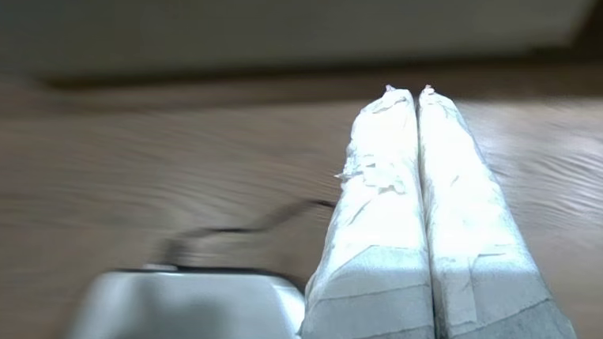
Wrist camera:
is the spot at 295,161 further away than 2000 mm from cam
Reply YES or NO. NO.
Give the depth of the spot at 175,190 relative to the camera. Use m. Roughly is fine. Around 1.03 m.
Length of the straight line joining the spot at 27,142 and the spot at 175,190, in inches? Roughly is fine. Around 14 in.
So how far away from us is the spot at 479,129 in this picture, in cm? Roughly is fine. Around 89 cm.
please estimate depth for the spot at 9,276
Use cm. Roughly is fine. Around 108 cm.
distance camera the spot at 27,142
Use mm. Around 1146 mm.
